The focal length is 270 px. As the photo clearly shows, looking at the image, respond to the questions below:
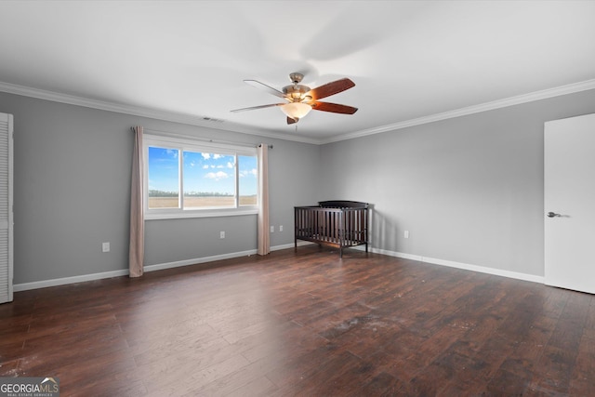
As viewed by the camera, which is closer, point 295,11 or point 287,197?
point 295,11

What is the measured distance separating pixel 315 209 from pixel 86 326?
376cm

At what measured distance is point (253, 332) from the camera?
7.43 ft

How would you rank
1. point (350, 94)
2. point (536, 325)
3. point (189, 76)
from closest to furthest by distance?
point (536, 325)
point (189, 76)
point (350, 94)

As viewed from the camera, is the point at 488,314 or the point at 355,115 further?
the point at 355,115

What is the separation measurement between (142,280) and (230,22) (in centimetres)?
334

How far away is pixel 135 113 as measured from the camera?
3.97m

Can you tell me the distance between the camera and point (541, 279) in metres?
3.43

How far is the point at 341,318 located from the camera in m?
2.50

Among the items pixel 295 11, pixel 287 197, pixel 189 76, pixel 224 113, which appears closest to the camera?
pixel 295 11

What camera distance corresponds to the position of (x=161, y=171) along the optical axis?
430cm

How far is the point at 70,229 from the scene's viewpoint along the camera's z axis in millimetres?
3496

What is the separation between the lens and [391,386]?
1611 millimetres

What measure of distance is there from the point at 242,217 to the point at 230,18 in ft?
11.9

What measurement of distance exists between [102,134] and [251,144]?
7.68 feet

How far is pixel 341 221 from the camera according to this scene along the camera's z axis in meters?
4.76

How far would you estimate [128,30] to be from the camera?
206cm

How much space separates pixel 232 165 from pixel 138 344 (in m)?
3.50

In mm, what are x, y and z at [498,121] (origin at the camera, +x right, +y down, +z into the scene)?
(2786, -1068, 3760)

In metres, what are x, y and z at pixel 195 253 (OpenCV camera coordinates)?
(-1.70, 0.92, 4.55)

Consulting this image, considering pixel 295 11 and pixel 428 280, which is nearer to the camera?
pixel 295 11

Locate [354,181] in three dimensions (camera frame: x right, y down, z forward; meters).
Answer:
(1.19, -0.35, 5.66)

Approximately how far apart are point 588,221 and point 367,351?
121 inches
